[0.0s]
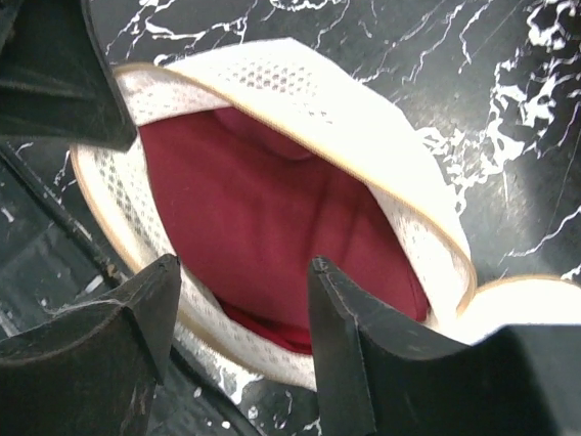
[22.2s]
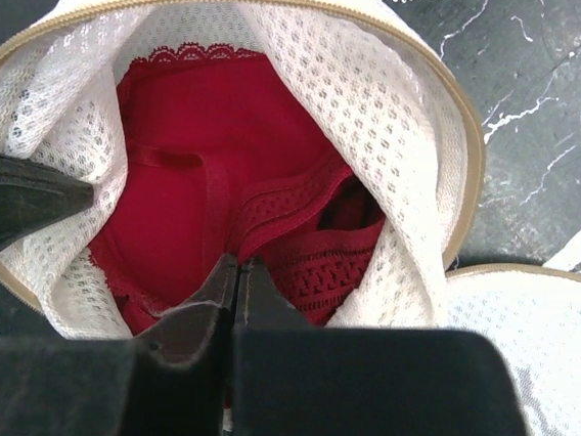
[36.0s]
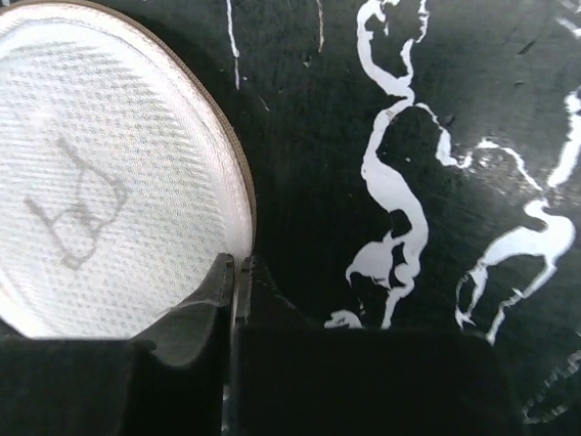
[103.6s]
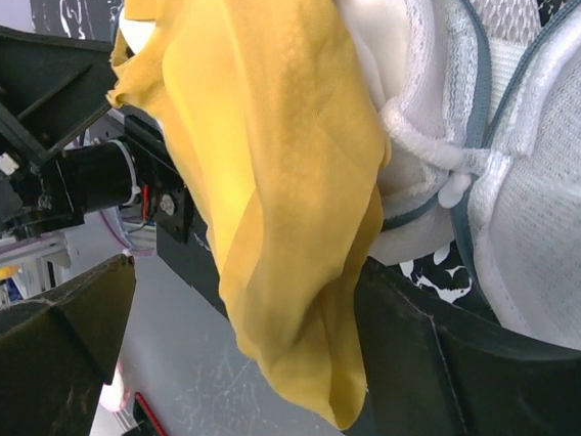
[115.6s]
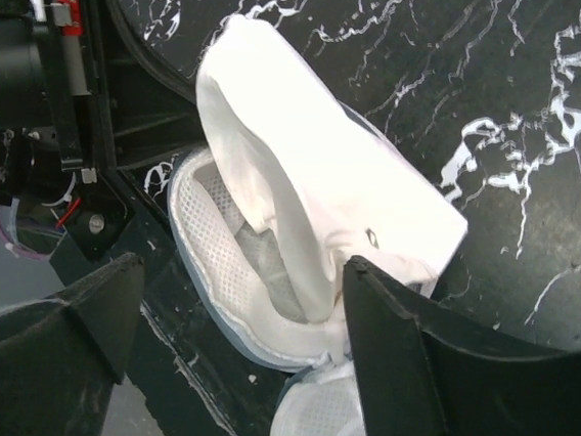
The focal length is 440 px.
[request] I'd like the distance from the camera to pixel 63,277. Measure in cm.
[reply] Roughly 44.0 centimetres
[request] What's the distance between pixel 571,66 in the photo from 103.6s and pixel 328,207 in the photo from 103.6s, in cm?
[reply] Roughly 10.4 centimetres
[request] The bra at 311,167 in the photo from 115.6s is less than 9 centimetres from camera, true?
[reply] No
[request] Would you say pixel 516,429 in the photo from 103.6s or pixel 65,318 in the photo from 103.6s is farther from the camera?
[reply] Pixel 65,318 in the photo from 103.6s
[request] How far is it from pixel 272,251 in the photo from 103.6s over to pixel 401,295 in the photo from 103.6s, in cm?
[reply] Roughly 3.9 centimetres
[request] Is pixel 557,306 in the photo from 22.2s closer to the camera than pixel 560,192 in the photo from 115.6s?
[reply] Yes
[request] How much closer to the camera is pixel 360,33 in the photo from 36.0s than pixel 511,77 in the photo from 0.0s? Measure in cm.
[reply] 17.4 centimetres
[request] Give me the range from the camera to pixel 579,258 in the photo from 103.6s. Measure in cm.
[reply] Roughly 16.9 centimetres
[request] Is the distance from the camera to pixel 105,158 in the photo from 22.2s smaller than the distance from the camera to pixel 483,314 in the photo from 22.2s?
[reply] Yes
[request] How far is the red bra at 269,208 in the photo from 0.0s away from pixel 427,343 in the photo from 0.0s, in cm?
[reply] Roughly 16.4 centimetres
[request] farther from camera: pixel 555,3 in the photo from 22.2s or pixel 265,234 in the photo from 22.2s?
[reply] Pixel 555,3 in the photo from 22.2s
